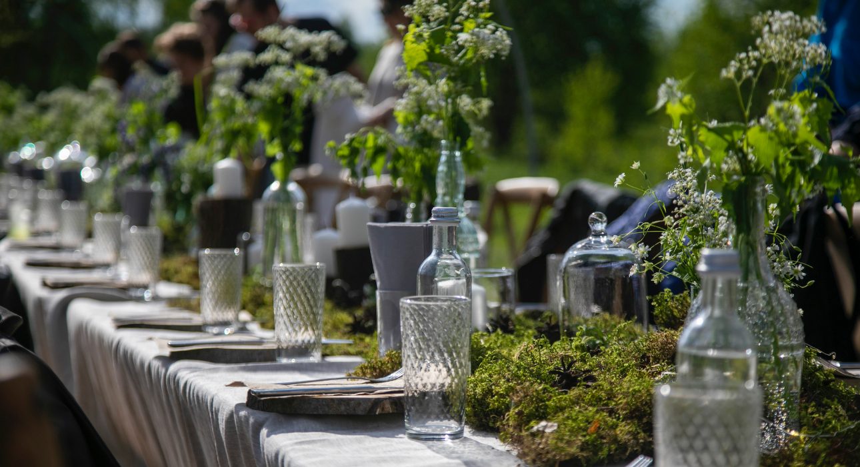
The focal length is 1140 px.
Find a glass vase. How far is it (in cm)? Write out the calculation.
Pixel: (769, 320)
Edges: (748, 181), (787, 443)
Span in the image = √((787 - 748)² + (443 - 181)²) = 265 px
Actual span ≈ 24.8 cm
Depth = focal length · actual span / span in the image = 1140 · 24.8 / 265 = 106.7 cm
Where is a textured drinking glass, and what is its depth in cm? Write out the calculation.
Pixel: (435, 363)
Edges: (435, 439), (436, 295)
Span in the image = √((436 - 435)² + (439 - 295)²) = 144 px
Actual span ≈ 13.8 cm
Depth = focal length · actual span / span in the image = 1140 · 13.8 / 144 = 109.2 cm
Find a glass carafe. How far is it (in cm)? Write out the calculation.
Pixel: (455, 199)
Edges: (442, 141), (473, 267)
Span in the image = √((473 - 442)² + (267 - 141)²) = 130 px
Actual span ≈ 18.0 cm
Depth = focal length · actual span / span in the image = 1140 · 18.0 / 130 = 157.8 cm
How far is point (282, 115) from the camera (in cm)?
197.9
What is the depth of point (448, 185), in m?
1.577
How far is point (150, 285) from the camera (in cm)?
200.2
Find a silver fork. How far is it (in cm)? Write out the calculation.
Pixel: (367, 379)
Edges: (275, 383), (403, 375)
Span in the image = √((403 - 275)² + (383 - 375)²) = 128 px
Actual span ≈ 13.9 cm
Depth = focal length · actual span / span in the image = 1140 · 13.9 / 128 = 123.8 cm
